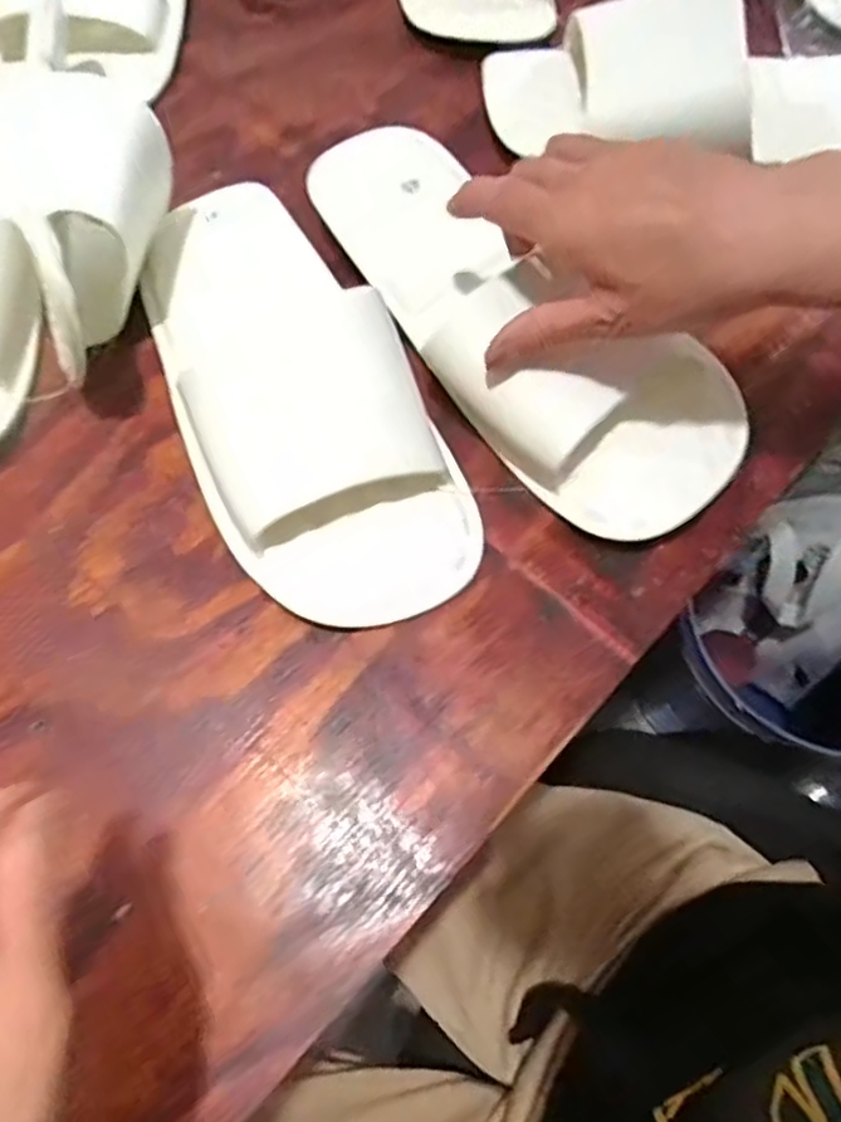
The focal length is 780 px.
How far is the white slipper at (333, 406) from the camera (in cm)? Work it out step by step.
Edge pixels: (201, 198), (397, 623)
True size across the view ≈ 22.7 cm
Size in the image = √((397 - 201)² + (623 - 198)²) = 468 px
Depth = focal length × true size / size in the image = 780 × 22.7 / 468 = 37.8 cm
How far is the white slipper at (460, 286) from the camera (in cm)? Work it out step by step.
Edge pixels: (340, 141), (705, 507)
True size across the view ≈ 25.7 cm
Size in the image = √((705 - 340)² + (507 - 141)²) = 517 px
Depth = focal length × true size / size in the image = 780 × 25.7 / 517 = 38.8 cm
